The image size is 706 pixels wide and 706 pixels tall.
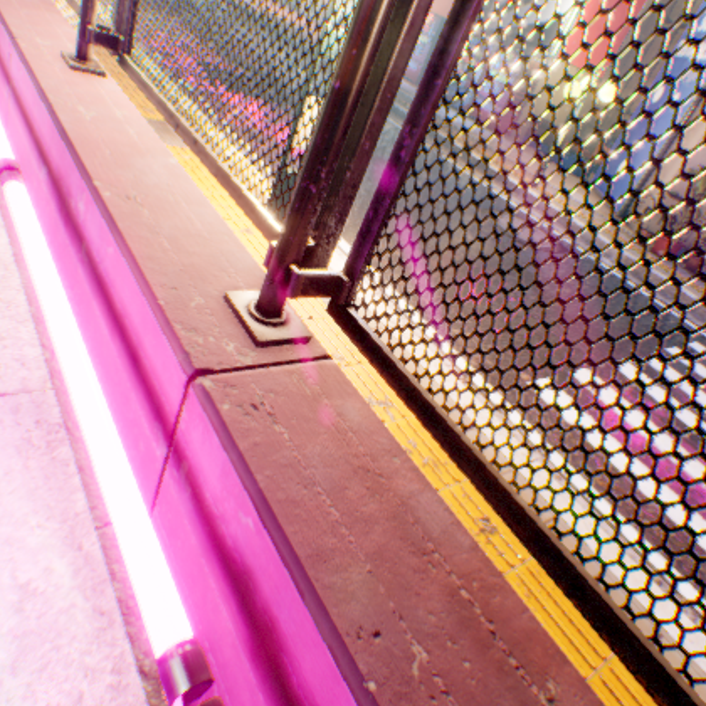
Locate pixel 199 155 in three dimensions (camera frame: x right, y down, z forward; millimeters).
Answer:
(-709, -916, 2407)

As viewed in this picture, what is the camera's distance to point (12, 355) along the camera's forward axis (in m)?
2.27

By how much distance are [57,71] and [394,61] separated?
2.43m

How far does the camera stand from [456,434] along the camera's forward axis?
1.41 m

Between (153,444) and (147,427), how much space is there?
0.23ft

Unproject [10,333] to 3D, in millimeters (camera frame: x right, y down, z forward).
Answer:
(-1505, -95, 2360)

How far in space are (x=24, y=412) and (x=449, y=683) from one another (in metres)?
1.81

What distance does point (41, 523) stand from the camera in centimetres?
180

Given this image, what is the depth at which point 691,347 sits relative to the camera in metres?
7.01

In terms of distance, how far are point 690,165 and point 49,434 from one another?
11.1 m

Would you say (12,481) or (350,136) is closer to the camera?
(350,136)

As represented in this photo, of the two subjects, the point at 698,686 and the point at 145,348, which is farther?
the point at 698,686

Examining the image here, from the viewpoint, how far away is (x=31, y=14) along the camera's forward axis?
143 inches

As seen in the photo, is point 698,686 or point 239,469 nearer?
point 239,469

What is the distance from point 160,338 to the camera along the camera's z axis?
1596mm

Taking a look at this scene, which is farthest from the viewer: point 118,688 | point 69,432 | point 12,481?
point 69,432

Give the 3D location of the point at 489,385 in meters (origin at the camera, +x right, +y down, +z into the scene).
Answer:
(1.11, 0.25, 4.40)

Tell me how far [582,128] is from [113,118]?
58.2ft

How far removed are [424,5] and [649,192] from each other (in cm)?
1092

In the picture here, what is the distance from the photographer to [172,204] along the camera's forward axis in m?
2.17

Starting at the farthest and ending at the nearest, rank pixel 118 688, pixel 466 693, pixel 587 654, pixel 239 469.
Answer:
pixel 587 654 → pixel 118 688 → pixel 239 469 → pixel 466 693

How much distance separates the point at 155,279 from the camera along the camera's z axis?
1722 millimetres

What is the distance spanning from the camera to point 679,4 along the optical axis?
1457 cm
